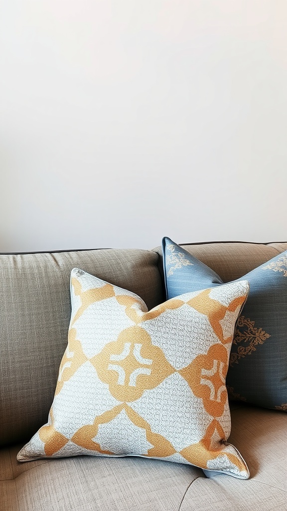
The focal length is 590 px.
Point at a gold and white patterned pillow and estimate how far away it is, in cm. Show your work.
Pixel: (144, 379)
Edges: (17, 456), (231, 338)
Span in the image = √((231 - 17)² + (456 - 338)²) = 244 px
Physical span ≈ 49.0 cm
Distance from the camera = focal length × physical span / span in the image = 590 × 49.0 / 244 = 118.5 cm
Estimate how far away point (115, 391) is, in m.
1.167
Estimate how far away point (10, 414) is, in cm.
128.4
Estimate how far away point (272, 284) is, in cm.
136.8
